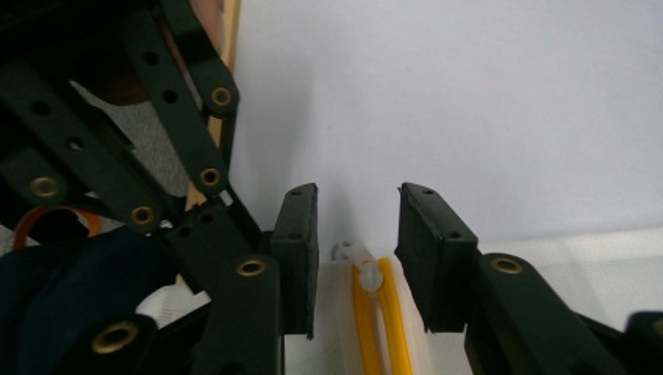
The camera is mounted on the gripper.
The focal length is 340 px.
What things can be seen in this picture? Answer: Black gripper jaws and linkages, a yellow strip-like item with a whitish end, a white surface, a wooden edge, dark fabric and an orange ring-shaped object.
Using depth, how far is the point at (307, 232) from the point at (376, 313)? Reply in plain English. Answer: Around 2.3 inches.
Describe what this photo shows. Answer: A dark gripper with two jaws reaches over a pale, mostly white surface. Between the jaws is a yellow, strip-like item with a whitish, translucent piece at its end. Along the left side there are dark linkage arms, a wooden edge, some dark fabric and an orange ring-shaped object.
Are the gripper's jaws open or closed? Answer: They are open.
